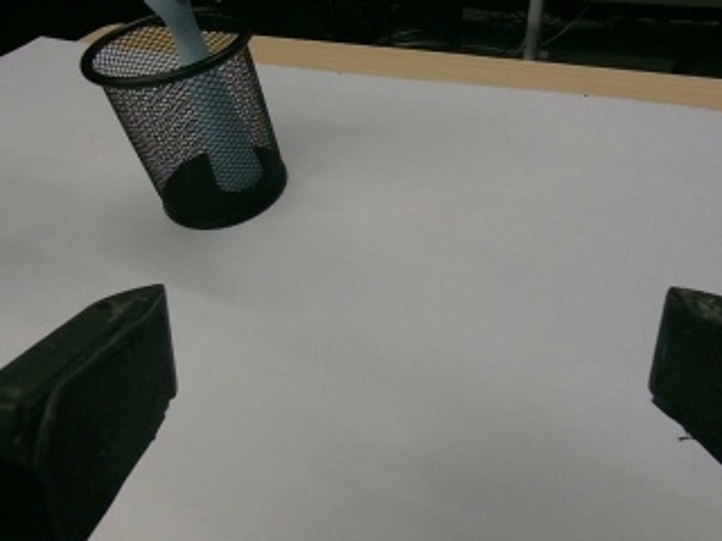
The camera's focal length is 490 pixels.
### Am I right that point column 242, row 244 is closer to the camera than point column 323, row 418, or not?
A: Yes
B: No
B: No

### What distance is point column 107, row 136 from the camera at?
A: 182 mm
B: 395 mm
B: 395 mm

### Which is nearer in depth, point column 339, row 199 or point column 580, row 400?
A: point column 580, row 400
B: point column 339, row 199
A: point column 580, row 400

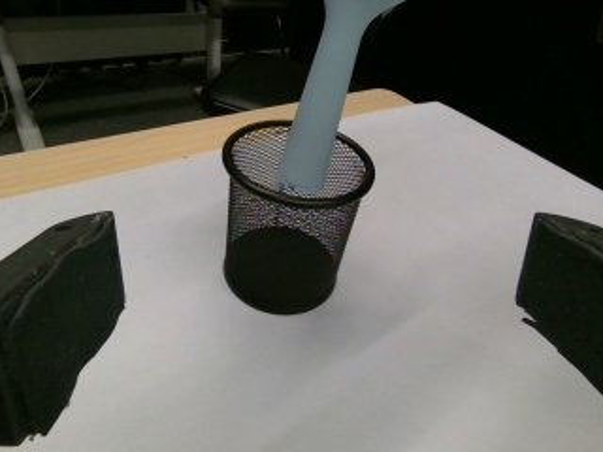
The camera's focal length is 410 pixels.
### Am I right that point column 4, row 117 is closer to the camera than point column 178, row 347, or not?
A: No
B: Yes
A: No

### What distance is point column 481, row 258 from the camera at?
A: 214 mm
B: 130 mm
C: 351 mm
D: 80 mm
C: 351 mm

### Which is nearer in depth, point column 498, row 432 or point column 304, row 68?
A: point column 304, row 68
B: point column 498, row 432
B: point column 498, row 432

